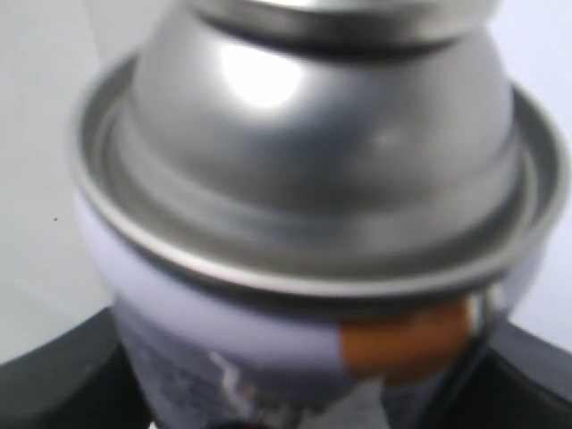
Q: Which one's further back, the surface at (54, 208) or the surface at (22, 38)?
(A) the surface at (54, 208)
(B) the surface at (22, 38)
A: A
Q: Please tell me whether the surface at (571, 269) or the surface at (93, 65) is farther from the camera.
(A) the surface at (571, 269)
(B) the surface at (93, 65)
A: B
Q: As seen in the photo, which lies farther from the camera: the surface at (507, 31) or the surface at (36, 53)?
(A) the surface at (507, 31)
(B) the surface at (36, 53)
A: B
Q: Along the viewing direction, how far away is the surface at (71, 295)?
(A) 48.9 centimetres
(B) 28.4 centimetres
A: A
